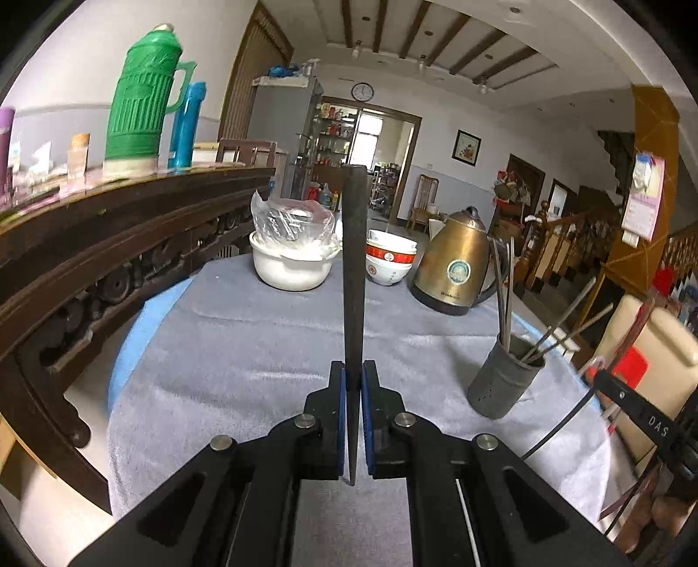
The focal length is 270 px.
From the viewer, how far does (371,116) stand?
390.5cm

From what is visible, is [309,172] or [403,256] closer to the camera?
[403,256]

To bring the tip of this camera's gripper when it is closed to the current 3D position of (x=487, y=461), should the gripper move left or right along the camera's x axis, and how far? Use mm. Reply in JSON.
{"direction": "right", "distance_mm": 39}

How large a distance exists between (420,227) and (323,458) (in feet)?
15.398

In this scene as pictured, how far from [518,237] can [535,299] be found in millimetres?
2124

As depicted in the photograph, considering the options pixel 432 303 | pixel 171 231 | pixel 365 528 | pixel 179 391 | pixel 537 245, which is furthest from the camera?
pixel 537 245

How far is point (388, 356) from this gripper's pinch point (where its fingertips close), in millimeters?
273

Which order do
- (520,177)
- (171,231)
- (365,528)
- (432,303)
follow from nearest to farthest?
(365,528) < (171,231) < (432,303) < (520,177)

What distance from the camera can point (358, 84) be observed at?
3.426 meters

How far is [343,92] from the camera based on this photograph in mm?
3521

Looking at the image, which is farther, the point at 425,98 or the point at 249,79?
the point at 425,98

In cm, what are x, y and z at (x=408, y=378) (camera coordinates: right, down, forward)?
(8.4, 11.1, 35.7)

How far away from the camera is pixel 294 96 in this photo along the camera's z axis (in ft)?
7.114

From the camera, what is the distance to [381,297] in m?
0.563

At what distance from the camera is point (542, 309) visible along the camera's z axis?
7.513 feet

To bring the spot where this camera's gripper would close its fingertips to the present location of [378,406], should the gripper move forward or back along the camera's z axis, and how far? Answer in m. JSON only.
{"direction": "back", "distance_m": 0.040}

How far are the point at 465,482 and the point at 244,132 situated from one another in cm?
310.3

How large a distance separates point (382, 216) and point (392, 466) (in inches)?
197.57

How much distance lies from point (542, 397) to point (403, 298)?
1.192 ft

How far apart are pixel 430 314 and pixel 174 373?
1.565ft

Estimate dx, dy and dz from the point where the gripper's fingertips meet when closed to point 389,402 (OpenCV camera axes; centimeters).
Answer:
(1.6, 0.4, -3.7)

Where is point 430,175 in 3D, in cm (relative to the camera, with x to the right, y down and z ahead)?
(144.2, -216.5, 416.1)

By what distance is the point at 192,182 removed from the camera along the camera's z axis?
1.334 feet

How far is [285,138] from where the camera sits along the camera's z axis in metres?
2.394

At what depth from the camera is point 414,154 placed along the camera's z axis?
4.024 metres

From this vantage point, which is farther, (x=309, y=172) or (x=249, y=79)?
(x=309, y=172)

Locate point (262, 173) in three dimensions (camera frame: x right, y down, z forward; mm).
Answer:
(-274, -403, 759)
